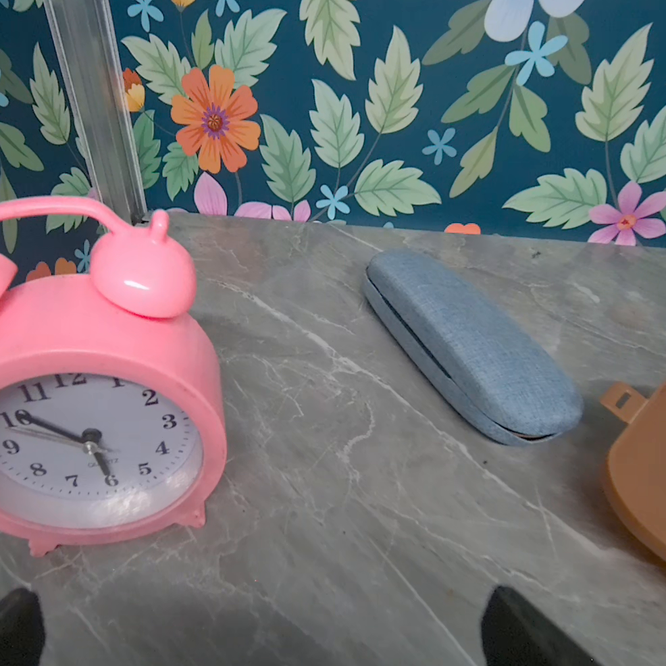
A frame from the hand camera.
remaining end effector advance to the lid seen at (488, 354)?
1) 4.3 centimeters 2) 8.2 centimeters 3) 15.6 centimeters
3) 15.6 centimeters

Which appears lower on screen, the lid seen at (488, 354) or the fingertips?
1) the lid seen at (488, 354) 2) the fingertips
2) the fingertips

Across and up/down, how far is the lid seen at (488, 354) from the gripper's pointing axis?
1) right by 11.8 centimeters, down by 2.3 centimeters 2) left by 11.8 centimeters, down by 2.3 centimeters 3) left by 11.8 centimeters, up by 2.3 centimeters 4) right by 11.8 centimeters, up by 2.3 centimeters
1) right by 11.8 centimeters, down by 2.3 centimeters

